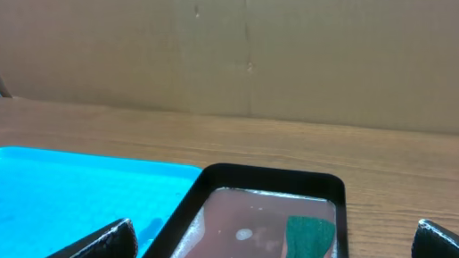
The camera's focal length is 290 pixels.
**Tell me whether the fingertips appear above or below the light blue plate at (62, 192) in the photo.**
below

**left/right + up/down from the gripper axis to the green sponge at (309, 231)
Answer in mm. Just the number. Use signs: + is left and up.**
(-42, -181)

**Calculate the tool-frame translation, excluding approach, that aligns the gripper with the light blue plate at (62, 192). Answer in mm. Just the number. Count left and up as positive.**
(300, -180)

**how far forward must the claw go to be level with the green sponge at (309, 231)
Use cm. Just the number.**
18.8

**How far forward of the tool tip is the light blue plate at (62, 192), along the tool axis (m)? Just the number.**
0.258

